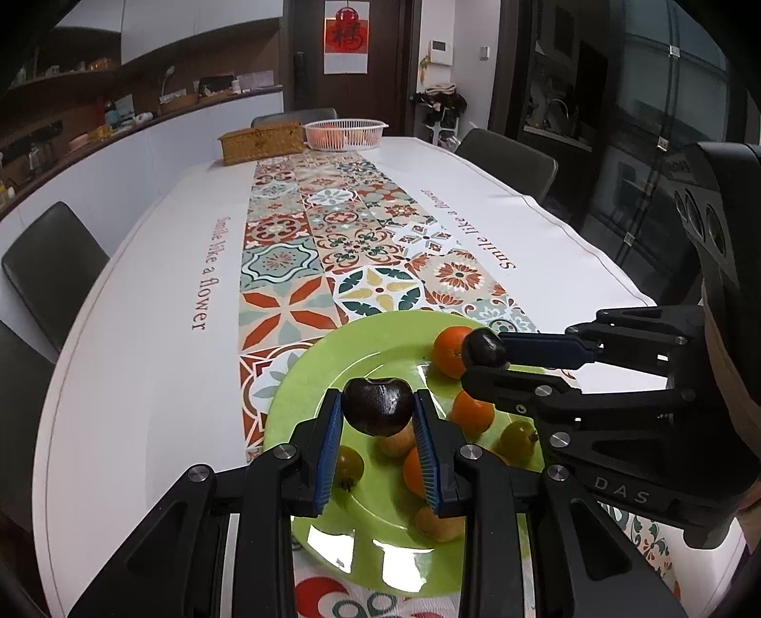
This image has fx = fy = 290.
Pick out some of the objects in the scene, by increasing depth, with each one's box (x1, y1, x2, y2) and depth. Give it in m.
1. green plate: [264, 310, 512, 597]; 0.139 m
2. orange fruit: [402, 447, 425, 499]; 0.150 m
3. green cherry tomato: [333, 445, 364, 492]; 0.156 m
4. green cherry tomato: [497, 421, 538, 467]; 0.166 m
5. orange fruit: [431, 326, 472, 379]; 0.211 m
6. dark gray chair: [456, 129, 558, 203]; 0.566 m
7. brown wicker basket: [219, 121, 304, 165]; 0.690 m
8. white plastic basket: [304, 119, 389, 151]; 0.712 m
9. dark gray chair: [251, 108, 338, 127]; 0.928 m

